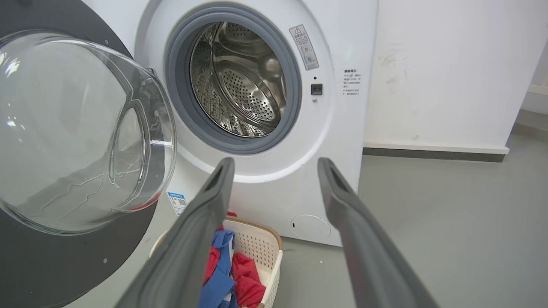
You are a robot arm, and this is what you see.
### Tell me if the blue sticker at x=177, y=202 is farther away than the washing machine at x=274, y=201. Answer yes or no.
yes

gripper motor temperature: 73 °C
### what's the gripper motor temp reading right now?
73 °C

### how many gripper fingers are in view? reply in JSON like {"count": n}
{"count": 2}

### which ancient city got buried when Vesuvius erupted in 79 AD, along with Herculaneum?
Pompeii was buried by that eruption.

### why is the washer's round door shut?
It isn't shut, the door is swung open to the left.

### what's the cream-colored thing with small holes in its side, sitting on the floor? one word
Basket

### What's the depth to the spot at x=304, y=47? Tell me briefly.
Roughly 39.9 centimetres.

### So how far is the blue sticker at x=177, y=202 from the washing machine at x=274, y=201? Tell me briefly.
~37.5 centimetres

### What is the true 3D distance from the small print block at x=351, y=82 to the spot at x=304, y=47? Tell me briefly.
Around 11.1 centimetres, point to point.

